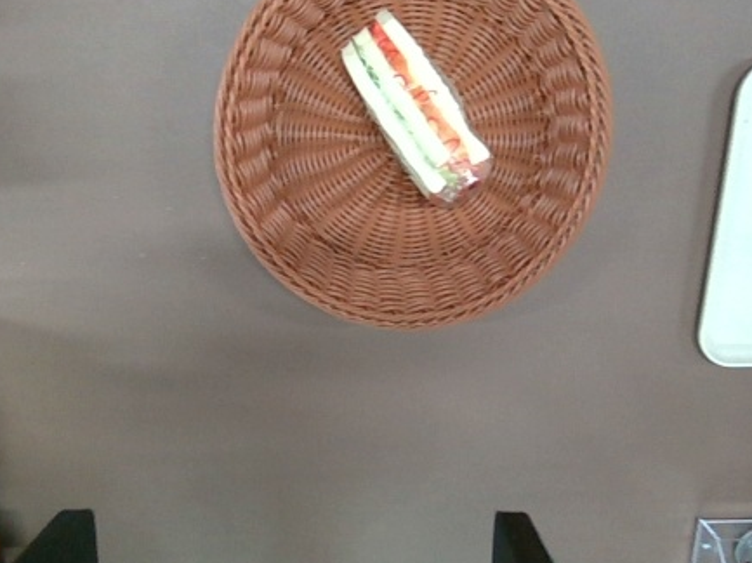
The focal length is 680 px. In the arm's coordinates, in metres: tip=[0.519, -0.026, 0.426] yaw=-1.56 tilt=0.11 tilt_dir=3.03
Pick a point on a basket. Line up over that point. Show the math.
Basket: pixel (323, 205)
Where the gripper would land: (339, 232)
Offset right in the image ~ -0.013 m
Offset up in the image ~ 0.021 m
Image right, in the arm's axes = (cos(yaw), sin(yaw)) = (cos(-1.56), sin(-1.56)) = (0.011, -1.000)
Image up, in the arm's axes = (-sin(yaw), cos(yaw)) = (1.000, 0.011)
Move = offset right * image right + offset up * image up = -0.013 * (0.011, -1.000) + 0.021 * (1.000, 0.011) = (0.021, 0.013) m
Target = tip + move = (0.519, -0.026) + (0.021, 0.013) = (0.540, -0.013) m
Length of the move = sqrt(0.021**2 + 0.013**2) = 0.025 m
Already lined up (within 0.02 m)? 0.025 >= 0.02, so no
